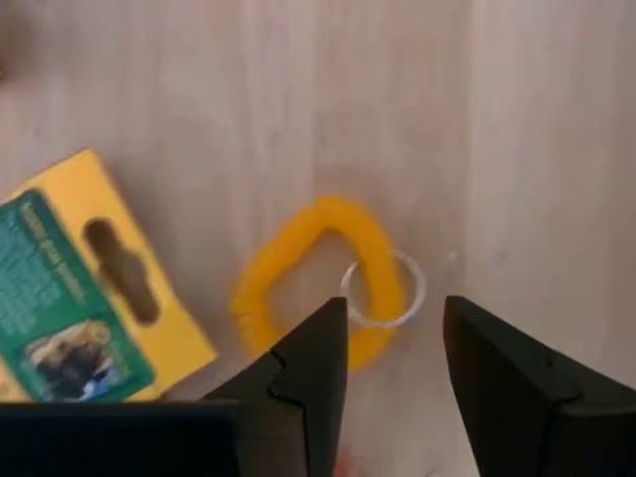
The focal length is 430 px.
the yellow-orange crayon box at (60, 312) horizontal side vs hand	left
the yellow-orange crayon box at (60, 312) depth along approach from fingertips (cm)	0.6
